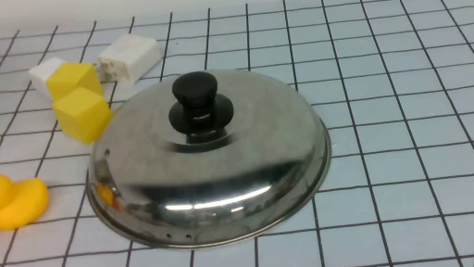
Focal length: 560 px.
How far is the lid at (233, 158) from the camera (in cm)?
47.6
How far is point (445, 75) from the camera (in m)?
0.584
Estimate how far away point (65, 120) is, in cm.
52.9
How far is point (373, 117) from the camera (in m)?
0.539
